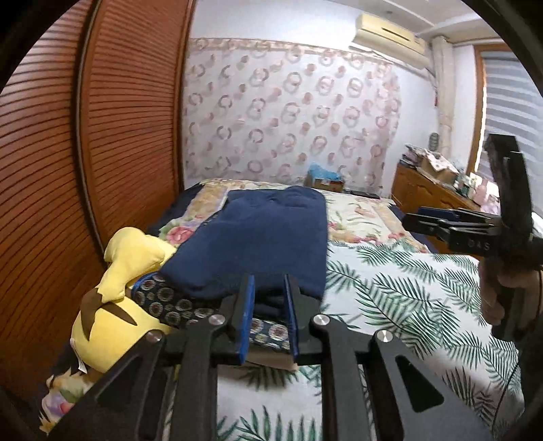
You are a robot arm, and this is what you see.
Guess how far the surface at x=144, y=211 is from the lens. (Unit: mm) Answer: About 809 millimeters
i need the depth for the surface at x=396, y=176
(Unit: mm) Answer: About 2010 millimeters
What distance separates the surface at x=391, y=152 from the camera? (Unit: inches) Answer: About 75.0 inches
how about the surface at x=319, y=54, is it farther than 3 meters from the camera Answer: Nope
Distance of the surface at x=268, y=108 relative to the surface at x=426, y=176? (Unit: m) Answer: About 1.626 meters
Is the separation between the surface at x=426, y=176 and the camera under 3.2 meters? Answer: Yep
